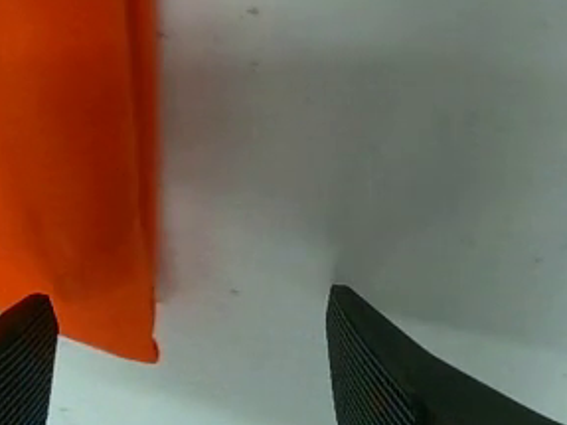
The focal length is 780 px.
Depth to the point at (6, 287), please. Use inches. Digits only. 7.1
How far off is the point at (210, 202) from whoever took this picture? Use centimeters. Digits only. 15.3
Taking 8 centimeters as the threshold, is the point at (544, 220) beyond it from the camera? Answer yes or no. yes
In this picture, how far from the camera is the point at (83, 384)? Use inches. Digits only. 8.1
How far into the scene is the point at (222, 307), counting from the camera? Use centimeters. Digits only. 16.8
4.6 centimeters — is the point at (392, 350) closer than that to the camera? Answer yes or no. no
